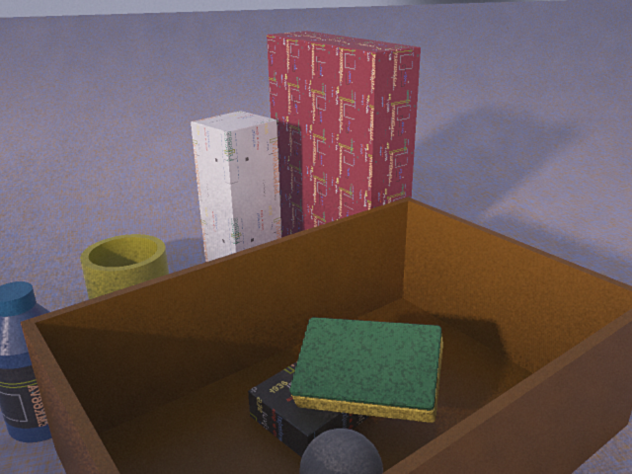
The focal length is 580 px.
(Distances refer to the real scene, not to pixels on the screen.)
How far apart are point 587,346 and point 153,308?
0.315 metres

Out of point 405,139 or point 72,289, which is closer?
point 405,139

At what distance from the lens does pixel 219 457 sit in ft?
1.458

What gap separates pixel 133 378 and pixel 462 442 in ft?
0.914

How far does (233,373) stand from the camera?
0.535 metres

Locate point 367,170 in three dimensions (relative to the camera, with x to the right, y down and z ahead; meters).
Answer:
(0.054, -0.070, 0.605)

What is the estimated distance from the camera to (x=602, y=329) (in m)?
0.389

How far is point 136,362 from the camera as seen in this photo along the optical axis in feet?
1.532

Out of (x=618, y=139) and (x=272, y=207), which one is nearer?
(x=272, y=207)

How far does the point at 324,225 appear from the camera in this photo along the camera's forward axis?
21.54 inches

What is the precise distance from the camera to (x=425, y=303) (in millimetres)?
623

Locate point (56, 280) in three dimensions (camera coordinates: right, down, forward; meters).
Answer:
(-0.313, 0.053, 0.702)

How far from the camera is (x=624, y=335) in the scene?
1.308 feet

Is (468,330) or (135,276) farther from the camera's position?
(135,276)

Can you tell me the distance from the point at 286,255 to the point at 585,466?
291 millimetres

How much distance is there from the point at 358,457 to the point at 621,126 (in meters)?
1.208

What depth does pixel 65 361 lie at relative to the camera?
0.429 m
